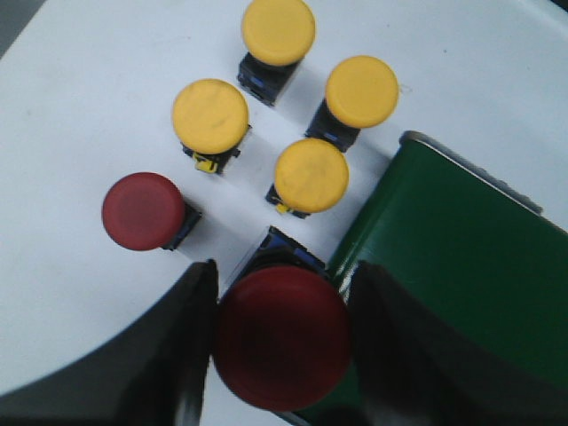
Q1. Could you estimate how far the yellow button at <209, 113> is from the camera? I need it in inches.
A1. It's about 8.5 inches away.

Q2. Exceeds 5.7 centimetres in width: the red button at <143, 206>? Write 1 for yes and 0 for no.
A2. 0

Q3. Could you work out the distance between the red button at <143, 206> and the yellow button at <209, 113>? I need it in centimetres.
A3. Straight line: 5.6 centimetres.

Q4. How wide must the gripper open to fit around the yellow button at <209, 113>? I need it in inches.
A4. Around 1.5 inches, I'd say.

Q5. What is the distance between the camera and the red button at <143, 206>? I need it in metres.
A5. The camera is 0.209 metres from the red button at <143, 206>.

